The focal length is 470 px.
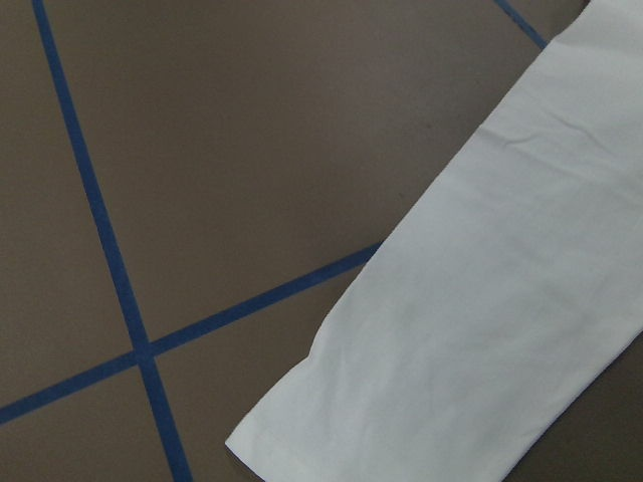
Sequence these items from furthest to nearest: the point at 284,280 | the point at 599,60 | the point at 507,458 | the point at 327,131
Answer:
the point at 599,60
the point at 327,131
the point at 284,280
the point at 507,458

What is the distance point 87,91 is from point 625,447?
0.464 meters

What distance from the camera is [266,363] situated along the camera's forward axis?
0.294 m

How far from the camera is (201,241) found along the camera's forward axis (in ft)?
1.079

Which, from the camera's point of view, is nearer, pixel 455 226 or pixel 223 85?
pixel 455 226

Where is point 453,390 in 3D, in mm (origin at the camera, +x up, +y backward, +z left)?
(-89, -285, -80)

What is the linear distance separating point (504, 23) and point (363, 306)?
30.8 centimetres

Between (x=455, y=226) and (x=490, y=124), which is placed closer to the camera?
(x=455, y=226)

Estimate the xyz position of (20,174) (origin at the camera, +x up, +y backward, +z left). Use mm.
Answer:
(53, -353, 228)

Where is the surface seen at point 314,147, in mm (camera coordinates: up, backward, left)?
(76, -366, 6)

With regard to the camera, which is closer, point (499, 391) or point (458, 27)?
point (499, 391)

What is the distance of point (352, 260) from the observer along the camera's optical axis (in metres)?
0.324

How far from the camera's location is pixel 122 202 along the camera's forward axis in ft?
1.125

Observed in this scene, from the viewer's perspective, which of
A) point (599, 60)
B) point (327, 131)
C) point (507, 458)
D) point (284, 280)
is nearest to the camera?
point (507, 458)

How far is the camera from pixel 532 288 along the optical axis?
1.028 feet

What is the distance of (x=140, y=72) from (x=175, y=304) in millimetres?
216

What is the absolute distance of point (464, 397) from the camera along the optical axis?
28.3 centimetres

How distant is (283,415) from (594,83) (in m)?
0.368

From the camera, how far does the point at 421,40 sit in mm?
420

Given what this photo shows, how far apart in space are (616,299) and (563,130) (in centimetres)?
14.3

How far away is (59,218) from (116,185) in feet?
0.148

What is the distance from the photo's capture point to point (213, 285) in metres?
0.315

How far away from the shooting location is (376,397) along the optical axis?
0.928ft
